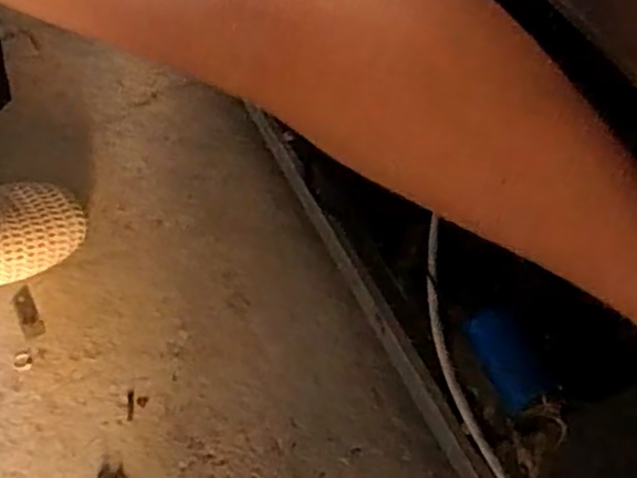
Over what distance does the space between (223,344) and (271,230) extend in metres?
0.14

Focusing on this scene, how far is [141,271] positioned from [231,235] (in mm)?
100

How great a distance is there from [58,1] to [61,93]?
2.139 feet

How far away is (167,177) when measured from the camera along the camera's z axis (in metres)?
0.74

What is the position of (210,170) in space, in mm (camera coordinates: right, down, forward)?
(-118, -74, 758)

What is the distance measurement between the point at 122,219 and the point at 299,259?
18.6cm

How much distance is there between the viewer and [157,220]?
0.71 metres

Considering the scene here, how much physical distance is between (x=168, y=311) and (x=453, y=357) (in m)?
0.28

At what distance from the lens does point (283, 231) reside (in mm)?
720

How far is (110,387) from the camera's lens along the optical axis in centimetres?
60.1

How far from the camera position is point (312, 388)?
0.62 metres

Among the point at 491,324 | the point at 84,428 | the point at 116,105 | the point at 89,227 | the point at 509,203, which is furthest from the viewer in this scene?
the point at 116,105

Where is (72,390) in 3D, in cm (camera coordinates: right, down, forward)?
(-21.4, 13.2, 59.6)

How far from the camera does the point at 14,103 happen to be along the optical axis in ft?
2.59

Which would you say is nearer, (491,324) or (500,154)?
(500,154)

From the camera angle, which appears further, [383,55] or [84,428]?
[84,428]

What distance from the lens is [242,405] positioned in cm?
60.8

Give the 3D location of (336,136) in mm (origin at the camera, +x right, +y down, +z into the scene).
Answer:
(6, -37, 256)

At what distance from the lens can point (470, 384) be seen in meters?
0.50

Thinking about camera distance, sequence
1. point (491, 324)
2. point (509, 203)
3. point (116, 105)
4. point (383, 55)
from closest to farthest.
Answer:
point (383, 55) → point (509, 203) → point (491, 324) → point (116, 105)

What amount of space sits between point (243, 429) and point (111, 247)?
0.746 ft

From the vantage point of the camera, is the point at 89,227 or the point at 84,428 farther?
the point at 89,227

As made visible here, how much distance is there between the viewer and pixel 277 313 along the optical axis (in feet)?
2.17
